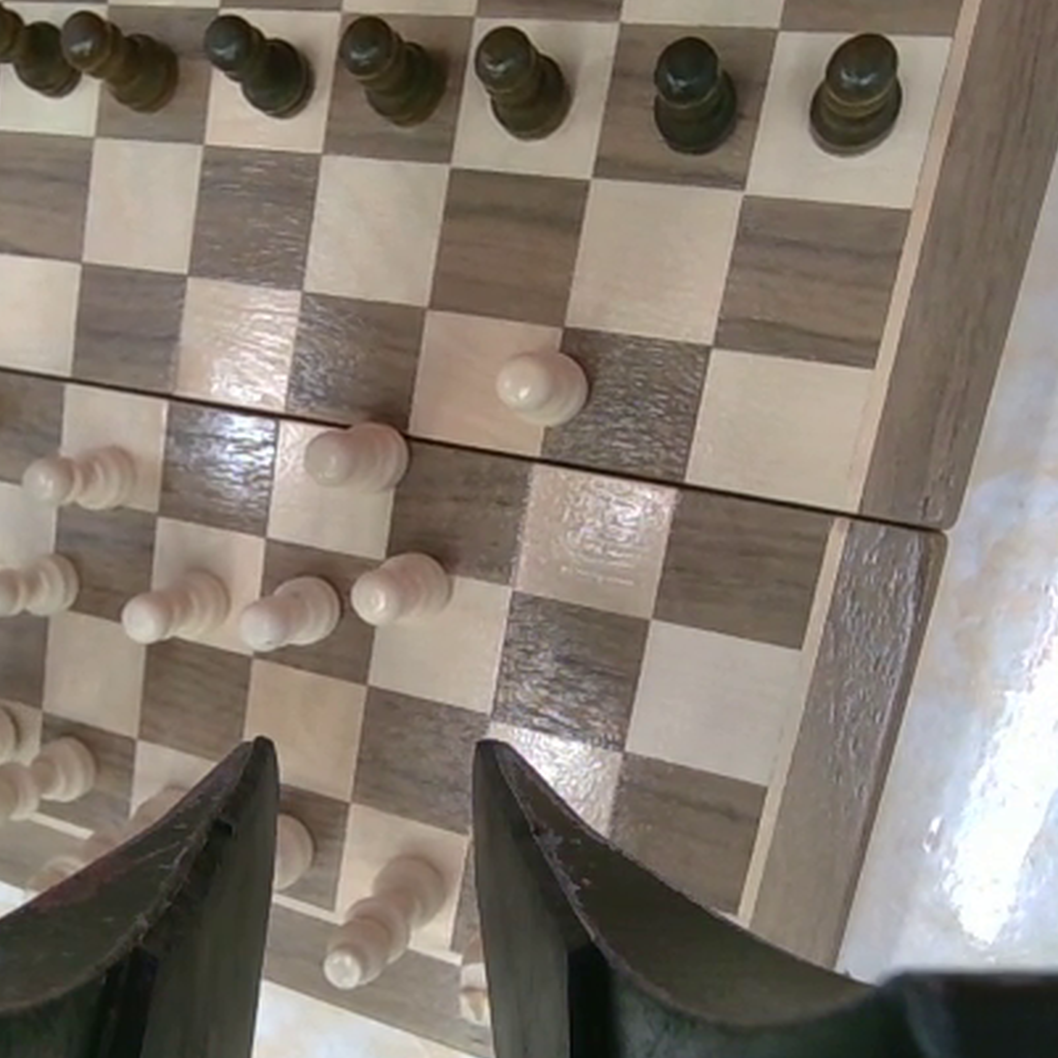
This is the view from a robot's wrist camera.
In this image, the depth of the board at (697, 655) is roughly 0.217 meters.
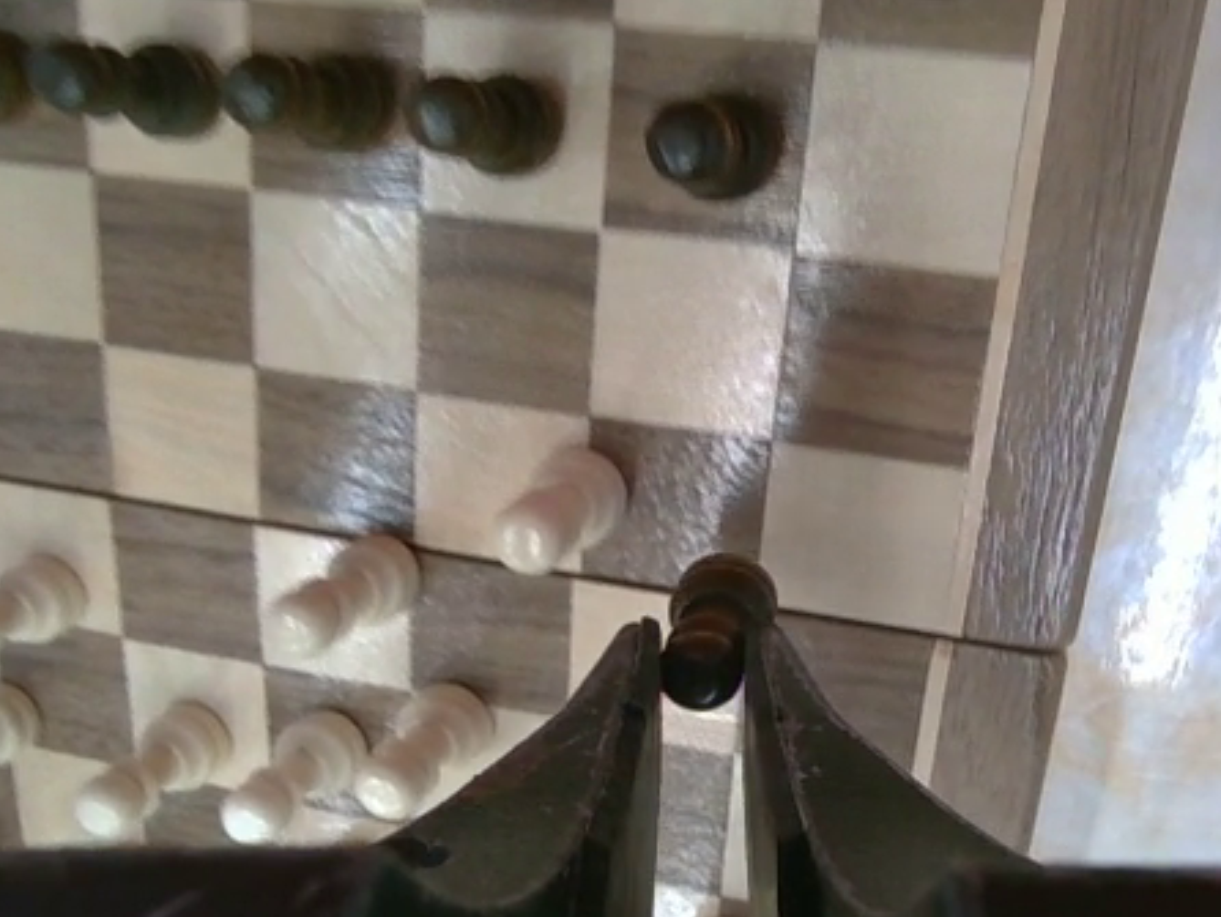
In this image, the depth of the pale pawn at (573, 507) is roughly 0.162 meters.
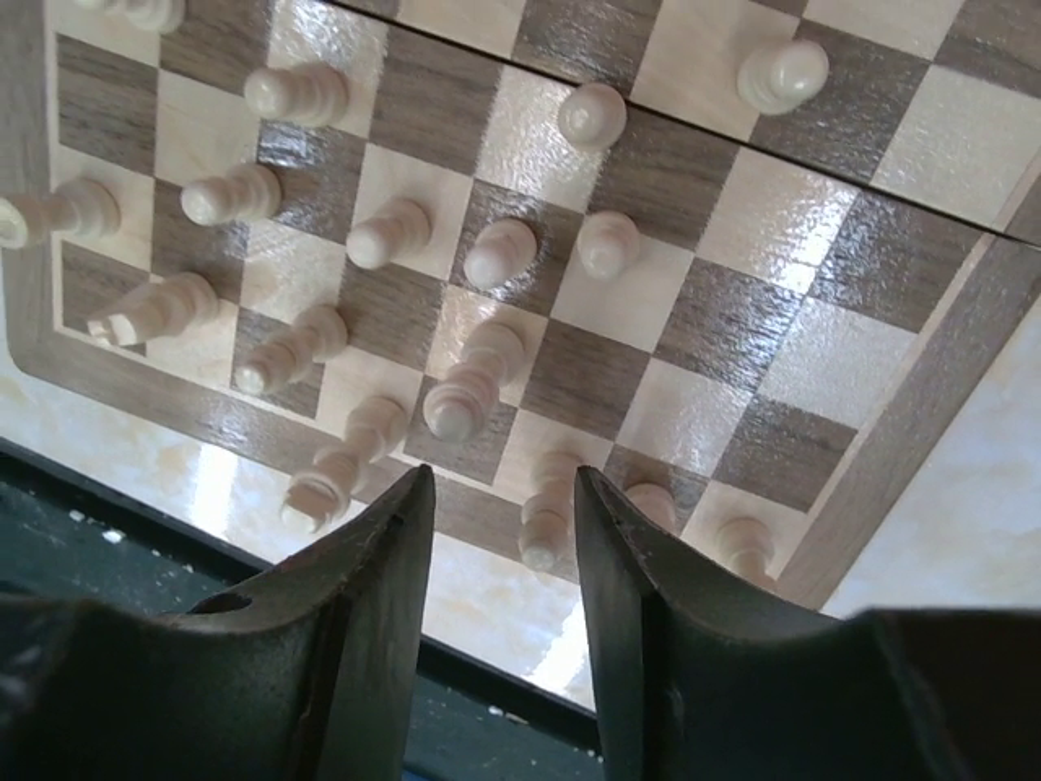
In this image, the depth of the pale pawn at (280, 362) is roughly 0.162 meters.
